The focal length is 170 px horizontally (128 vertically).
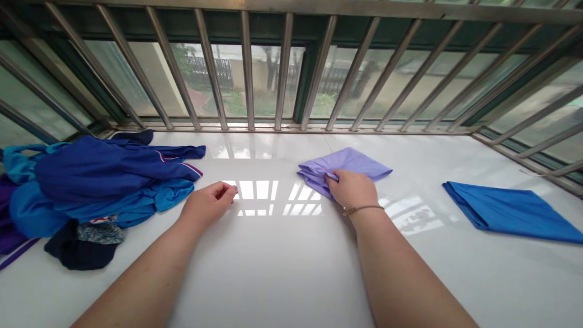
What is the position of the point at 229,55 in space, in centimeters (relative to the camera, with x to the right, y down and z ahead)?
(-204.9, -474.4, 543.5)

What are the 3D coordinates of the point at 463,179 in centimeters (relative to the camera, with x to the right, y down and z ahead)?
(78.1, 9.2, 89.7)

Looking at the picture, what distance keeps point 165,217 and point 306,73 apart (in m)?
0.66

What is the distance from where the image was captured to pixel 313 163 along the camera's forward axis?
500 millimetres

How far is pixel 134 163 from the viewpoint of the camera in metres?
0.32

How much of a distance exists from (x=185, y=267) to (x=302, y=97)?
2.203 ft

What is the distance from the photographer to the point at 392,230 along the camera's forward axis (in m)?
0.31

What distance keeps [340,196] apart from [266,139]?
44.4cm

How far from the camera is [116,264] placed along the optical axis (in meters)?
0.28

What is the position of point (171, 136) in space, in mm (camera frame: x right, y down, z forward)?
(-446, -133, 594)

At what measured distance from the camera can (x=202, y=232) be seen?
29.9cm

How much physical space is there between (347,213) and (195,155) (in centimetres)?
44.9

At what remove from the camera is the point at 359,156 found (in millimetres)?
553

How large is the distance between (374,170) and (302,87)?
42.4 cm

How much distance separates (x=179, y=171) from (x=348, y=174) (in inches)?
15.76

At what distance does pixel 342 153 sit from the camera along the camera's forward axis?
558 millimetres

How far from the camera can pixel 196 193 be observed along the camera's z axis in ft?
1.08

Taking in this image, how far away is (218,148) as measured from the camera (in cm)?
70.5
